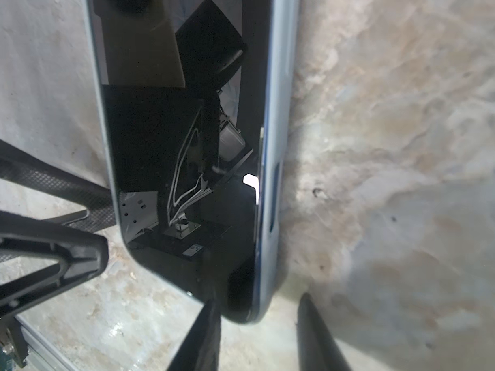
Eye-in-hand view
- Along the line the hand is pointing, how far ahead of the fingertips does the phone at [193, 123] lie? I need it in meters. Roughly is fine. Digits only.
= 0.02
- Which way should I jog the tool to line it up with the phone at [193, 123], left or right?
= left
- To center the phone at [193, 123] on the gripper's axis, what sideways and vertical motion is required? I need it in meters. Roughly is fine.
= 0.02 to the left, 0.06 up
